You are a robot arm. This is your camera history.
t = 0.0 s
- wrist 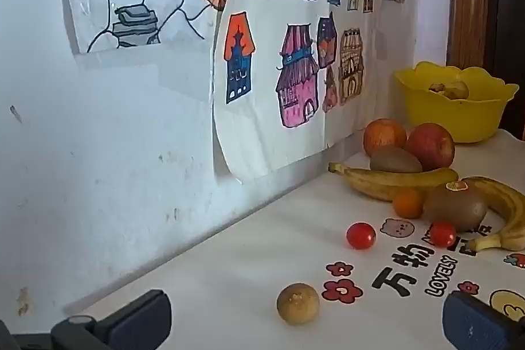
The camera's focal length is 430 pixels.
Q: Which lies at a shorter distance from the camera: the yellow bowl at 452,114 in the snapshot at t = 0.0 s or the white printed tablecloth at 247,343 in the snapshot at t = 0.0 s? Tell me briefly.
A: Closer: the white printed tablecloth
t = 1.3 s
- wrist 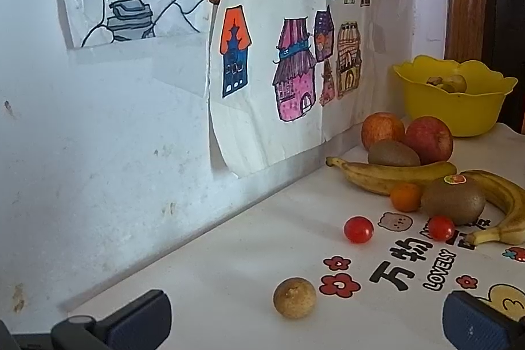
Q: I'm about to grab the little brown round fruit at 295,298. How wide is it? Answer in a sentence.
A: I'd say 29 mm.
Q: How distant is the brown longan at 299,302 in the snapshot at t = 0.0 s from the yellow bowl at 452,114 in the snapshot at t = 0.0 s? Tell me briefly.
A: Estimated: 489 mm.
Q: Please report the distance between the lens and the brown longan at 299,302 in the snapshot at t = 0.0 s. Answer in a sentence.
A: It's about 280 mm away.
